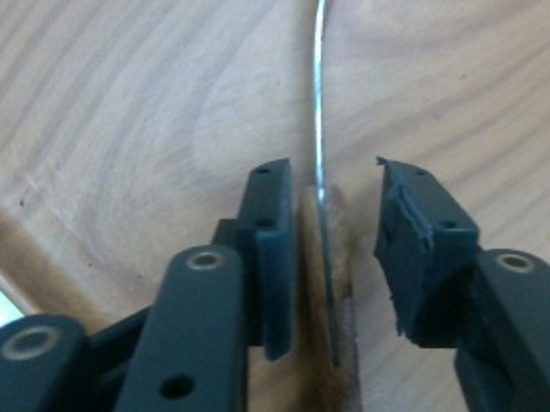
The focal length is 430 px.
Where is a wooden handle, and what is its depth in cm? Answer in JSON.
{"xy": [339, 377], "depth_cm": 9.6}
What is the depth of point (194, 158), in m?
0.104
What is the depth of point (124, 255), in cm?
10.1
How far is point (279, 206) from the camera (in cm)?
7.8
